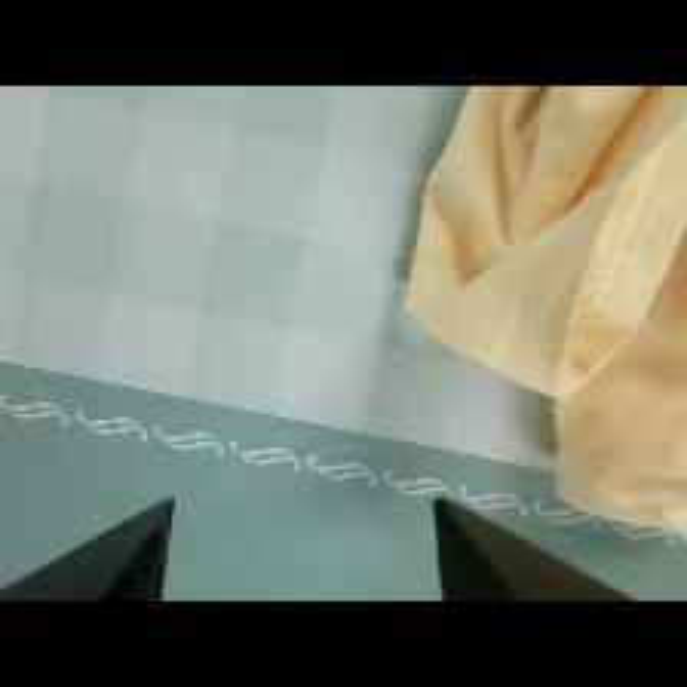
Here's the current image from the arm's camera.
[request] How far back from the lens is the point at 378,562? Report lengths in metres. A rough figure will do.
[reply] Around 0.33 m.
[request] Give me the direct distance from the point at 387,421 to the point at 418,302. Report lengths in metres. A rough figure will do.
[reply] Just about 0.06 m.
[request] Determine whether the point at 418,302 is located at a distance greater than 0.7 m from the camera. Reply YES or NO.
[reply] NO
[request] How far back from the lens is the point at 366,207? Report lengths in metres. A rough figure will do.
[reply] 0.31 m from the camera.
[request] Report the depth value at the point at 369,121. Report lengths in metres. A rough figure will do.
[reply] It's about 0.30 m away.
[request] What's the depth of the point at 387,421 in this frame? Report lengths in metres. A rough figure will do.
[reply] 0.32 m or so.
